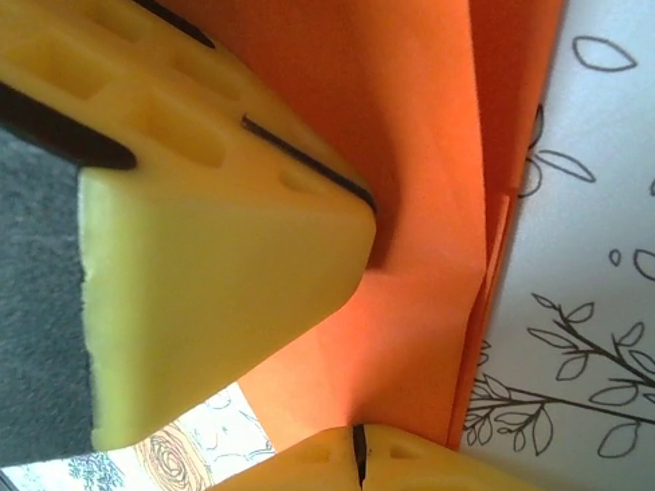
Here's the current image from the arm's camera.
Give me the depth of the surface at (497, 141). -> The camera is 61 mm from the surface at (497, 141).
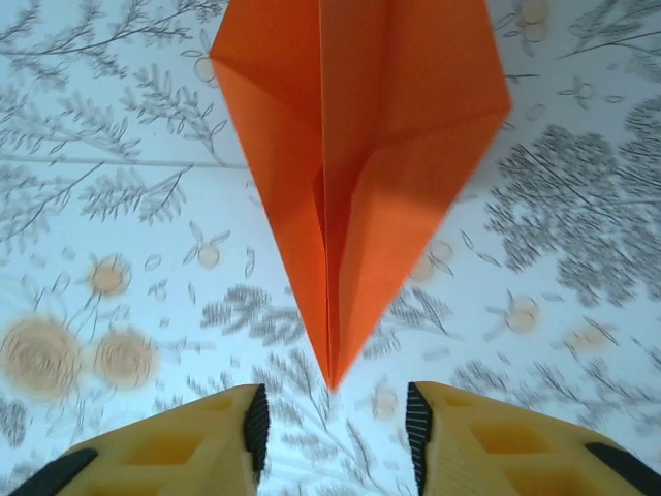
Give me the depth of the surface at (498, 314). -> The camera is 168 mm from the surface at (498, 314).
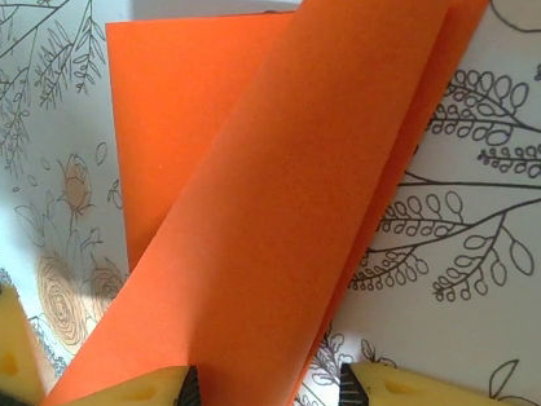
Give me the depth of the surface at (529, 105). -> The camera is 64 mm from the surface at (529, 105).
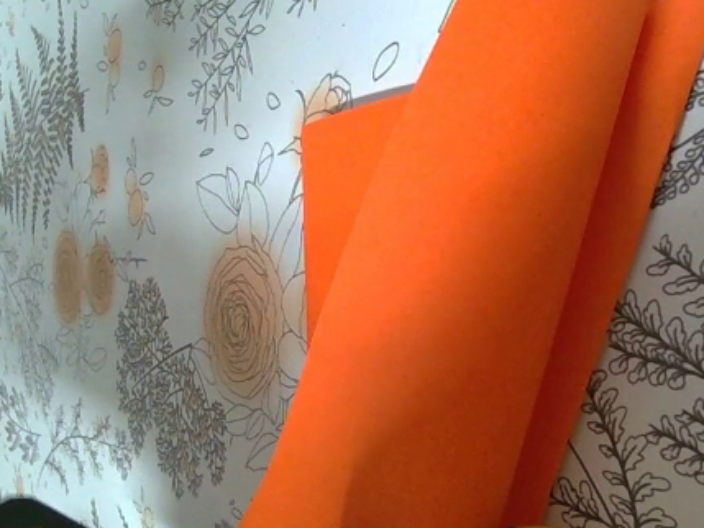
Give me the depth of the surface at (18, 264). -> The camera is 346 mm from the surface at (18, 264).
